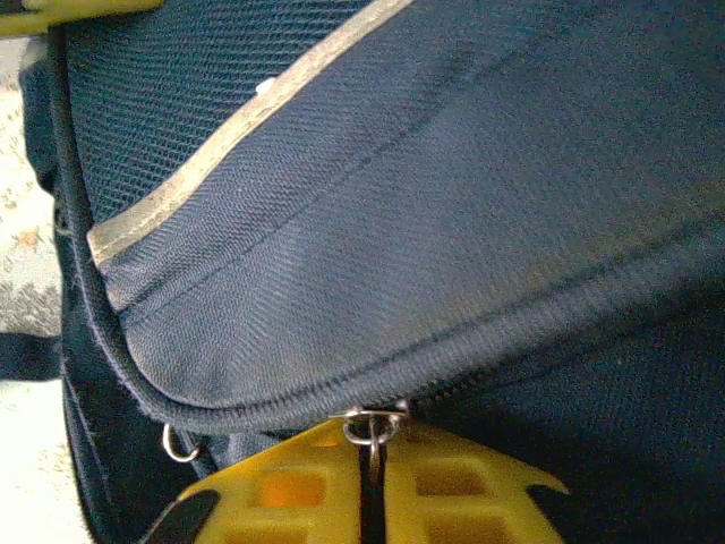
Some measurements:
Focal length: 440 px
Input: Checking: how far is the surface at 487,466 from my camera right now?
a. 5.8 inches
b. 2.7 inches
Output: b
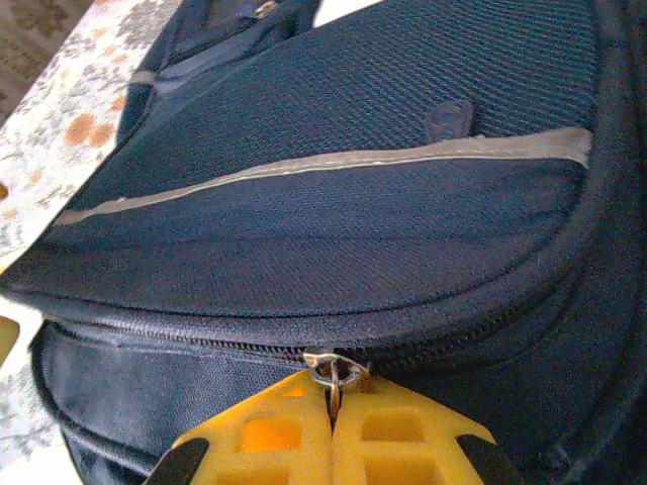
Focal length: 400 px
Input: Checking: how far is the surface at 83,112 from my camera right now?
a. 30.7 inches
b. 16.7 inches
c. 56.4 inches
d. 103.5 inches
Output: b
